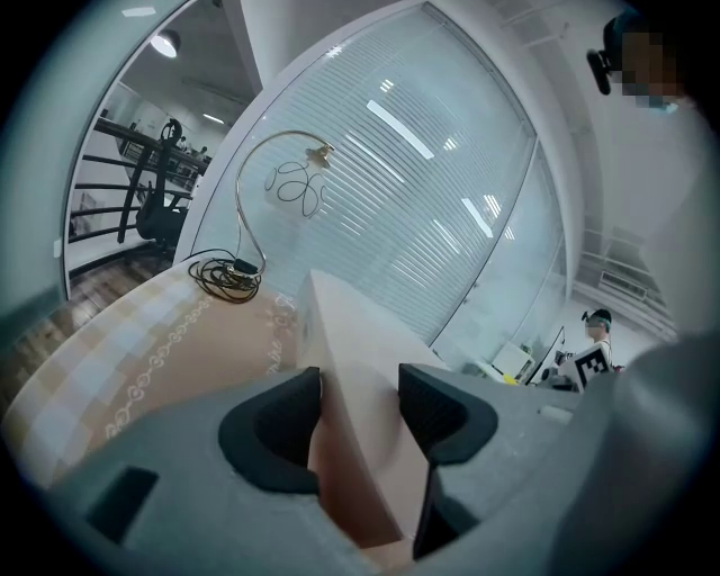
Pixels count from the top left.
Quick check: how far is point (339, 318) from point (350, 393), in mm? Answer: 56 millimeters
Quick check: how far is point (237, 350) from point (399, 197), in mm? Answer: 620 millimeters
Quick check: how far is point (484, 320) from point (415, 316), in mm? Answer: 596 millimeters
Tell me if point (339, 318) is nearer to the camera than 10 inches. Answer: Yes
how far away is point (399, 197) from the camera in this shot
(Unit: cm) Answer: Somewhere near 54.9 centimeters.
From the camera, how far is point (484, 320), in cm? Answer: 96.2 centimeters or so.
